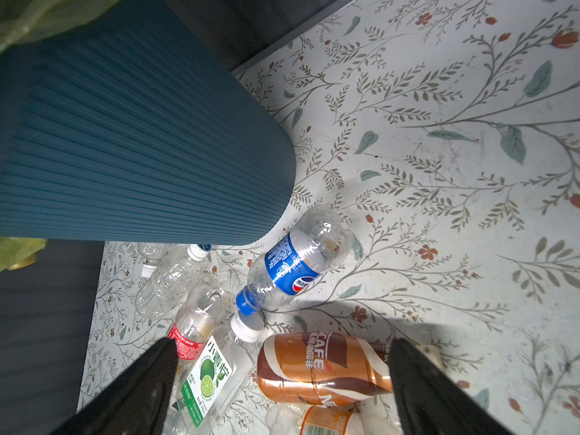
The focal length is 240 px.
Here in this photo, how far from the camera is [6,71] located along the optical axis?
104mm

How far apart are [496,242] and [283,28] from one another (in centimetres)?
43.7

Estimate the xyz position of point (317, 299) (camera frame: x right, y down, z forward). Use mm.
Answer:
(32, 92, 293)

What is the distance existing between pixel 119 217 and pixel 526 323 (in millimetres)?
325

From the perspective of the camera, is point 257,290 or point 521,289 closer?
point 521,289

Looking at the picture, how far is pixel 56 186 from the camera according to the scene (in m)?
0.144

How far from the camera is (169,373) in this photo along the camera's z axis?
0.089 meters

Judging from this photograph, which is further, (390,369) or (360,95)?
(360,95)

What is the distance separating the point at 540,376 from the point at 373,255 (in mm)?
142

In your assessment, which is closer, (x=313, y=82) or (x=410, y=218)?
(x=410, y=218)

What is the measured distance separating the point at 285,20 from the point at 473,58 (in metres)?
0.304

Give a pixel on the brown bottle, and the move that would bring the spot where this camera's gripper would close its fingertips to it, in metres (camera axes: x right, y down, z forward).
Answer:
[320,371], offset (0.031, 0.079, 0.124)

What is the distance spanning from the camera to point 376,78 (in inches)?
11.78

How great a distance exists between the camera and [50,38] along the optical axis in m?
0.113

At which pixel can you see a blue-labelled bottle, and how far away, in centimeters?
(294,264), 25.1 centimeters

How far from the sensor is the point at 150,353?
82 millimetres

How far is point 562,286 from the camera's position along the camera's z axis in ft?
0.615

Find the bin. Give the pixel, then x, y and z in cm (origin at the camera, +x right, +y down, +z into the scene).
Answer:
(117, 150), at (-11.3, -4.1, 15.6)

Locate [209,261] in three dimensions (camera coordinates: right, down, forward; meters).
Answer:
(-0.137, 0.070, 0.412)

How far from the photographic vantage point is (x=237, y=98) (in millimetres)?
239
